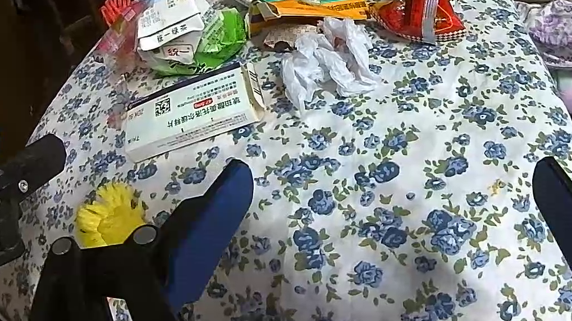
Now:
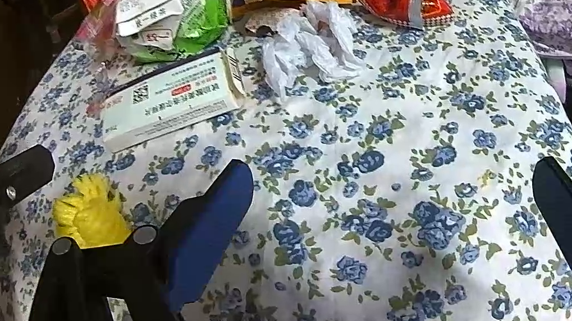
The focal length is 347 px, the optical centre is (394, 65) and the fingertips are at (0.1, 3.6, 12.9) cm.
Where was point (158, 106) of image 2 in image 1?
[180, 119]
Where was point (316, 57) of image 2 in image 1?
[334, 72]
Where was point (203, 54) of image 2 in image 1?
[223, 69]
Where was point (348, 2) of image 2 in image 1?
[363, 18]
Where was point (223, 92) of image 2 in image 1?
[244, 105]
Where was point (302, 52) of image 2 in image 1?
[320, 68]
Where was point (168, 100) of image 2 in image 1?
[190, 113]
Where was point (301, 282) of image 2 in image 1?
[320, 285]
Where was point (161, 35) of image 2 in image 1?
[182, 50]
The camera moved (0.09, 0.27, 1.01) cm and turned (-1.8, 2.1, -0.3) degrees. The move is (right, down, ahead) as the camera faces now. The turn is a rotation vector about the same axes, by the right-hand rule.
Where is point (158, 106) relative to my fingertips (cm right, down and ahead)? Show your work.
In image 1: (180, 119)
Lens distortion: too large to triangulate
Estimated depth ≈ 18.4 cm
Right of the camera ≈ -15.2 cm
Down from the camera ≈ 2.6 cm
From the fingertips = (right, down, depth) - fingertips = (-15.2, 2.6, 18.4) - (0.1, 3.6, 12.9) = (-15.3, -1.0, 5.5) cm
Is that point where the fingertips would close? no
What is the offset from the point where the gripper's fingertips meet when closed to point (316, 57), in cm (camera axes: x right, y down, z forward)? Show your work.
In image 1: (334, 72)
Lens distortion: small
With the camera's turn undone = (334, 72) rotated by (1.8, -2.1, 0.3) degrees = (321, 61)
Parallax in x = 321 - 316 = 5 px, too small to triangulate
Estimated depth ≈ 22.3 cm
Right of the camera = (x - centre x) · depth / focal length = (316 - 394) · 22.3 / 347 = -5.0 cm
Down from the camera = (y - centre y) · depth / focal length = (57 - 65) · 22.3 / 347 = -0.5 cm
From the fingertips = (right, down, depth) - fingertips = (-5.0, -0.5, 22.3) - (0.1, 3.6, 12.9) = (-5.1, -4.1, 9.4) cm
Is that point where the fingertips would close? no
